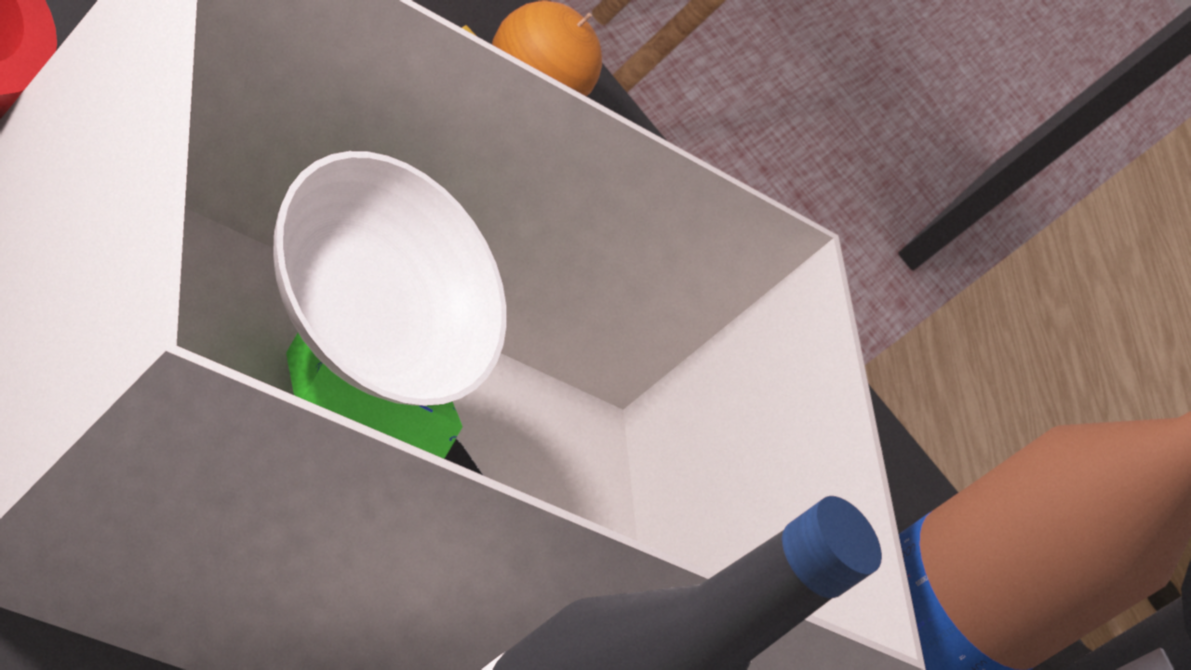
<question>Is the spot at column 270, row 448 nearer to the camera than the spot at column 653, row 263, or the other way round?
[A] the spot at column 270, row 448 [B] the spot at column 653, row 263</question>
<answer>A</answer>
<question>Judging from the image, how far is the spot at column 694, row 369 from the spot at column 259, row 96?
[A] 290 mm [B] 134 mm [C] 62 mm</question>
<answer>A</answer>
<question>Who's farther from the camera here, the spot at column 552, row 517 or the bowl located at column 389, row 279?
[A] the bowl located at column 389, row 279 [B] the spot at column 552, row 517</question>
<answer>A</answer>
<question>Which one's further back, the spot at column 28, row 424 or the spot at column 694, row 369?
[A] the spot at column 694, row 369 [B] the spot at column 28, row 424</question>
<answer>A</answer>
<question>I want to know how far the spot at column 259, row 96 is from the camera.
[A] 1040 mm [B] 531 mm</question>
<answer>A</answer>
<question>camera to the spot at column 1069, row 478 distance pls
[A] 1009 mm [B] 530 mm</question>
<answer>A</answer>
